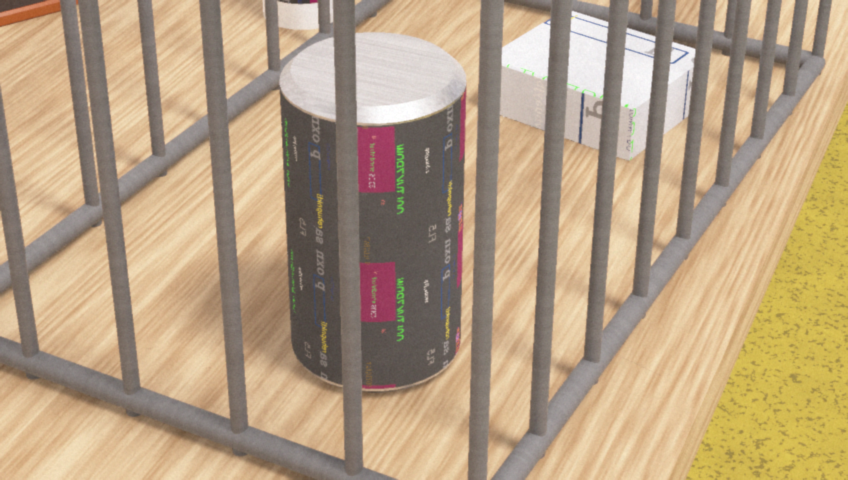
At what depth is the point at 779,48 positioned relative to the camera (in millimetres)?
843

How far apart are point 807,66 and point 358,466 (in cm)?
38.0

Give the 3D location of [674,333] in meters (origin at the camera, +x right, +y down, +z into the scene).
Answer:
(0.100, 0.037, 0.650)

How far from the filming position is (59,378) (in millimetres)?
611

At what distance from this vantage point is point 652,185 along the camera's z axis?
0.62 meters

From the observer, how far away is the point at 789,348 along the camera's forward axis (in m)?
1.99

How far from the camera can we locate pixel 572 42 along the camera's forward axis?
0.81 m

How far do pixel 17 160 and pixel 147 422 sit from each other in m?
0.21

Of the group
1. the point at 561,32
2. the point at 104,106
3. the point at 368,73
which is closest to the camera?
the point at 561,32

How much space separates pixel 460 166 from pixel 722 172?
181mm

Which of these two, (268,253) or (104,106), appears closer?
(104,106)

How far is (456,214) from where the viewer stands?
59.2cm

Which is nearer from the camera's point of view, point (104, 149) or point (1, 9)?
point (104, 149)

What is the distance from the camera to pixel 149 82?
72.4 cm

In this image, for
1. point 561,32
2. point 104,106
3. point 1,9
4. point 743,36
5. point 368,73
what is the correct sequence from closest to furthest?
point 561,32, point 104,106, point 368,73, point 743,36, point 1,9

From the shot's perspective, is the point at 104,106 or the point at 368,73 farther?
the point at 368,73

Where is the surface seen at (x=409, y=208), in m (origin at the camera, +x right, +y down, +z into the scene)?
(-0.005, -0.011, 0.571)

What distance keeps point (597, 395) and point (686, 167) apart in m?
0.11

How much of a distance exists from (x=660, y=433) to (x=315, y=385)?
5.14 inches

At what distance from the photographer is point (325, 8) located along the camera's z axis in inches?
33.32

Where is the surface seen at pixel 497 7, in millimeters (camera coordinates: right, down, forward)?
(20, -63, 443)

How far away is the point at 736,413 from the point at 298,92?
1408 mm

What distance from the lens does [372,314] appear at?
0.59 meters
